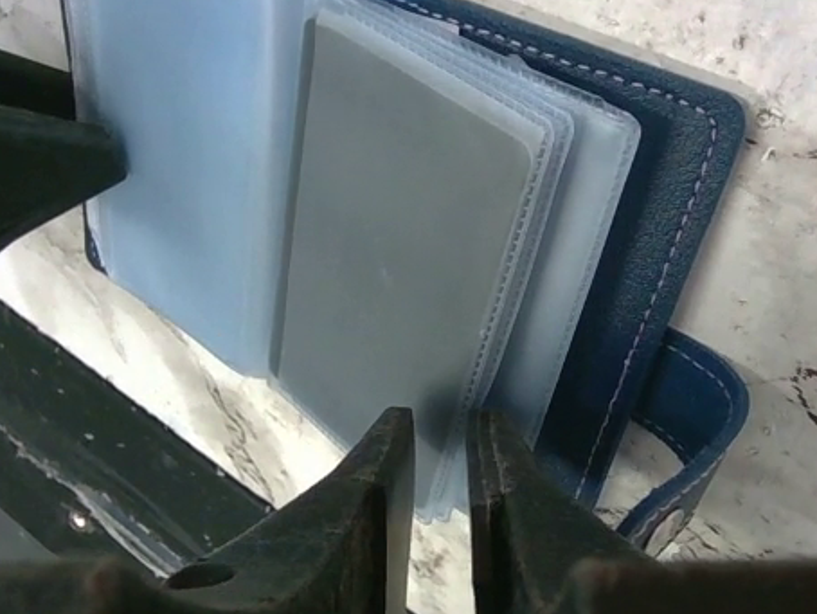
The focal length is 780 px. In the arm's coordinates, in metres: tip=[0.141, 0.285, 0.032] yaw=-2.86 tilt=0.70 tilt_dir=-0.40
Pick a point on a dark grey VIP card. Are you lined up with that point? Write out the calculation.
Dark grey VIP card: pixel (418, 161)
Where the gripper would land if lowered straight down: (497, 379)
Offset right in the picture ≈ -0.008 m
Offset up in the picture ≈ 0.048 m
Picture right, in the arm's axes = (cos(yaw), sin(yaw)) = (cos(-2.86), sin(-2.86)) = (-0.961, -0.278)
Picture up, in the arm's axes = (-sin(yaw), cos(yaw)) = (0.278, -0.961)
Move = offset right * picture right + offset up * picture up = -0.008 * (-0.961, -0.278) + 0.048 * (0.278, -0.961) = (0.021, -0.044) m
Goal = tip + move = (0.141, 0.285) + (0.021, -0.044) = (0.162, 0.241) m
Distance to move = sqrt(0.021^2 + (-0.044)^2) = 0.049 m
Lined up (within 0.02 m)? 0.049 >= 0.02, so no
